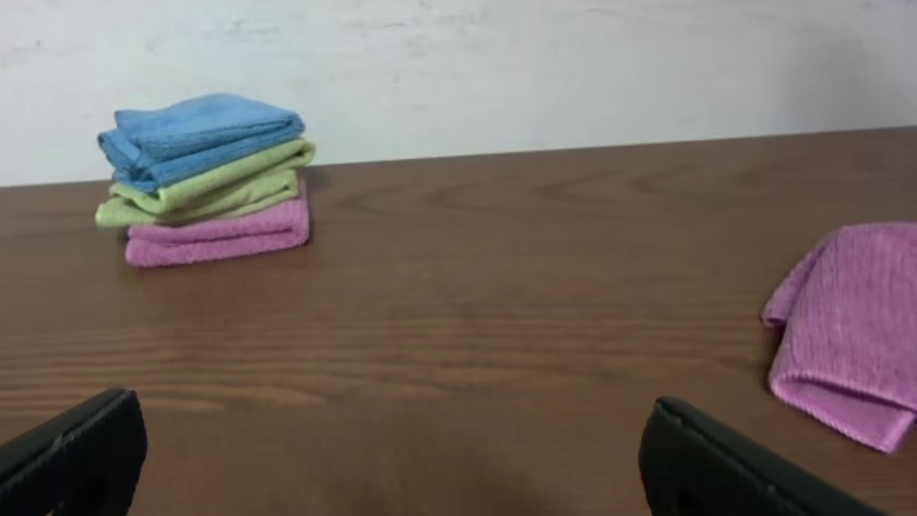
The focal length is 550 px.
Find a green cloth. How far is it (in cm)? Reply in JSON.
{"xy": [244, 186], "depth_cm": 48.0}
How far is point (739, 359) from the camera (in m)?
0.330
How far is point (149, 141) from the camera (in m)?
0.427
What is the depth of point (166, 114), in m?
0.504
